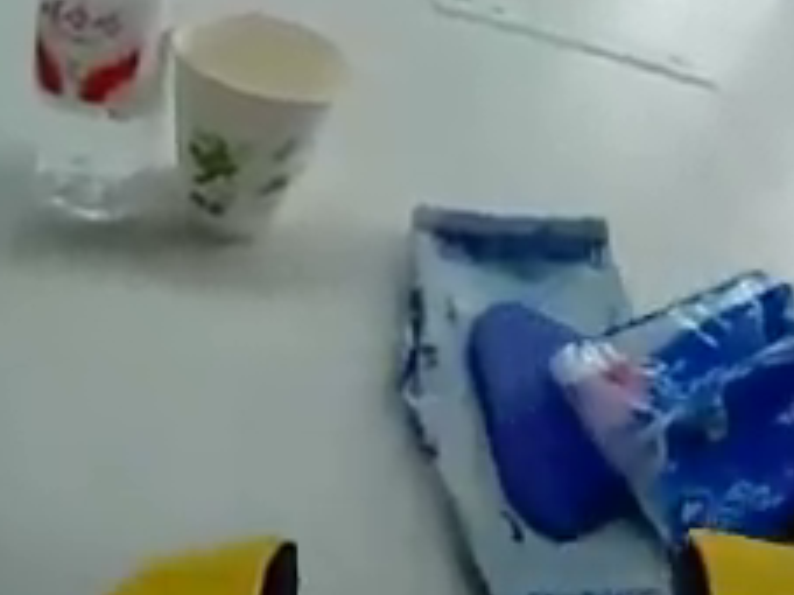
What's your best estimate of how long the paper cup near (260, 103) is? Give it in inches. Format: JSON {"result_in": 3.6}
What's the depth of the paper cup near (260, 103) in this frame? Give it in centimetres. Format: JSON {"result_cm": 26.2}
